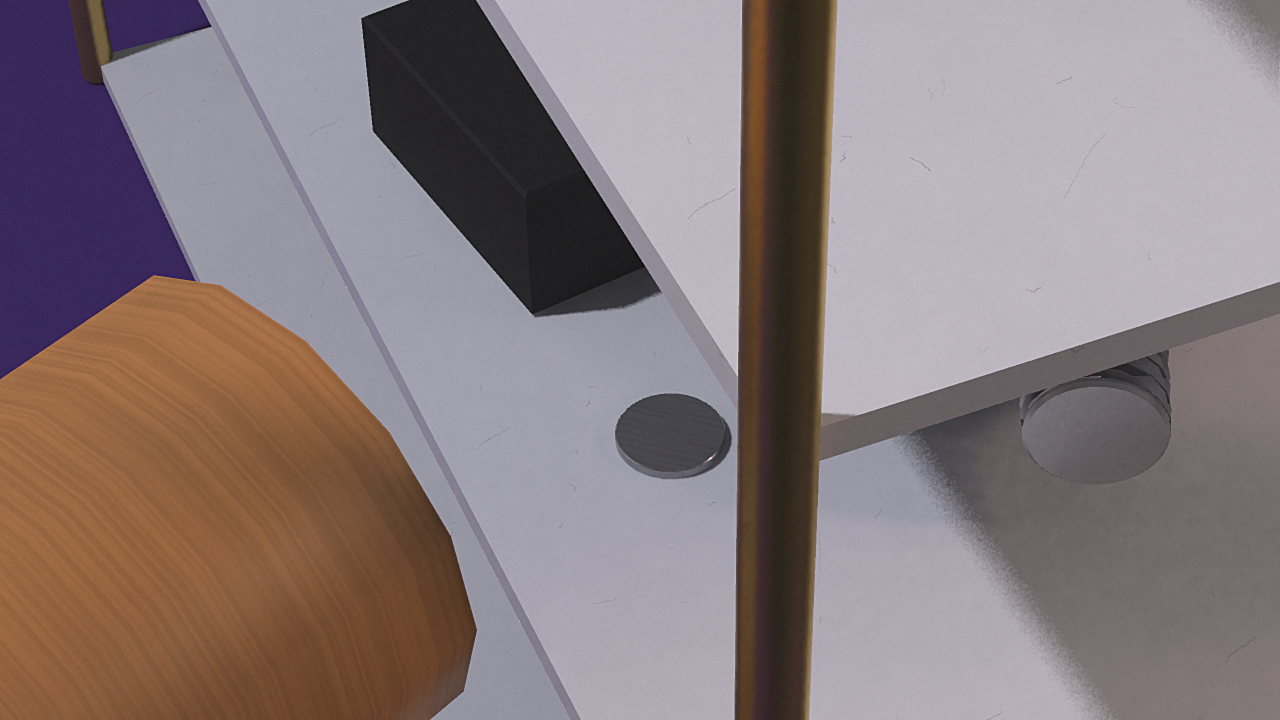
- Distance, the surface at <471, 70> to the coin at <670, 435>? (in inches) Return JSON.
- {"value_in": 3.4}
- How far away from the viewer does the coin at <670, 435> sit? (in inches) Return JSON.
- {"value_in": 20.4}
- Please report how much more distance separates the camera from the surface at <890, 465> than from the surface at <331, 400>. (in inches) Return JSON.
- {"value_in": 7.2}
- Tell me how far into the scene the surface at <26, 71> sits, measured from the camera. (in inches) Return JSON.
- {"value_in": 32.7}
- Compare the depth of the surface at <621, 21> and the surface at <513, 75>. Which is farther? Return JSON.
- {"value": "surface at <513, 75>"}
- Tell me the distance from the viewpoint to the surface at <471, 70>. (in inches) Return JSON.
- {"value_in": 21.7}
